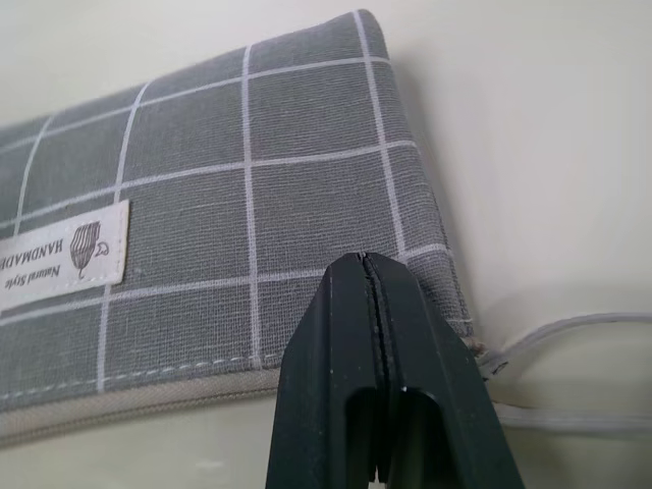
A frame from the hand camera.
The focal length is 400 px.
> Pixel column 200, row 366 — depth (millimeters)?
95
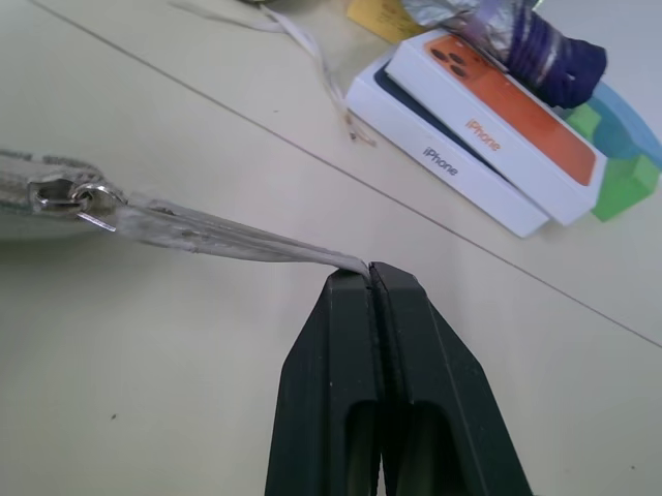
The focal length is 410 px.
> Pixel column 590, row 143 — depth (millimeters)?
366
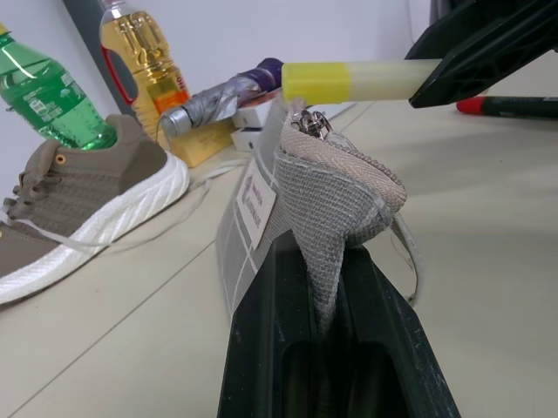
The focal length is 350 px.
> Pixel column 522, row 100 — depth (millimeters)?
309
